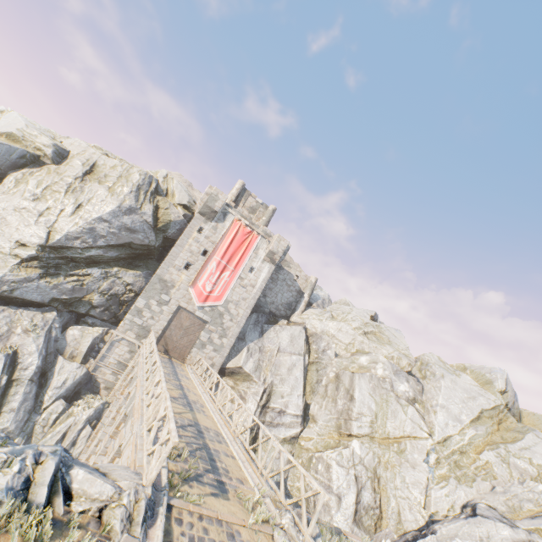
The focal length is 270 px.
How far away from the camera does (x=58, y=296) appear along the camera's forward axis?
782 inches

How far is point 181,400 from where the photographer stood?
12.8 meters

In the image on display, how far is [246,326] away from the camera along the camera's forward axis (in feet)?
91.5

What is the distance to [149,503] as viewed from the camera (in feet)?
16.9

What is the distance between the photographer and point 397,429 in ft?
67.7

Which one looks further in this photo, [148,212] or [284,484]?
[148,212]

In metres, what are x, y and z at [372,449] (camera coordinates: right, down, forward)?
(7.49, 13.20, 20.06)

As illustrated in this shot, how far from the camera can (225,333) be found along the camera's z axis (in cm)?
2472

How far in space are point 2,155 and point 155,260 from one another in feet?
44.4

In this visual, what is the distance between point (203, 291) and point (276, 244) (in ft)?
27.9

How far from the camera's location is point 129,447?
340 inches

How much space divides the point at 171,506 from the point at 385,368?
921 inches

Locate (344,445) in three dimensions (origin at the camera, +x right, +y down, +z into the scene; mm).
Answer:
(5596, 13295, 20703)

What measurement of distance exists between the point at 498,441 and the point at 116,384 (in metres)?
28.9

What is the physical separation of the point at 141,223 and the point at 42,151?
10.0 metres

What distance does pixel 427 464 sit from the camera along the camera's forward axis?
729 inches

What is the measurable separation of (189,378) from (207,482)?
38.9ft

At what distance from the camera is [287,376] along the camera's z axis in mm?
25359

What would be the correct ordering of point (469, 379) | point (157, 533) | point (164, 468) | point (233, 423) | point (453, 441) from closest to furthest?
1. point (157, 533)
2. point (164, 468)
3. point (233, 423)
4. point (453, 441)
5. point (469, 379)

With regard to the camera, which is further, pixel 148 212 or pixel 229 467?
pixel 148 212

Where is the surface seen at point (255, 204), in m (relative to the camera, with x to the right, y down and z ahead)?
(-1.90, -8.04, 32.78)

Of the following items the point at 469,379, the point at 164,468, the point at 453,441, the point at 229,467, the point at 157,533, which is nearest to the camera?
the point at 157,533

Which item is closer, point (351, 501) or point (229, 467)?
point (229, 467)
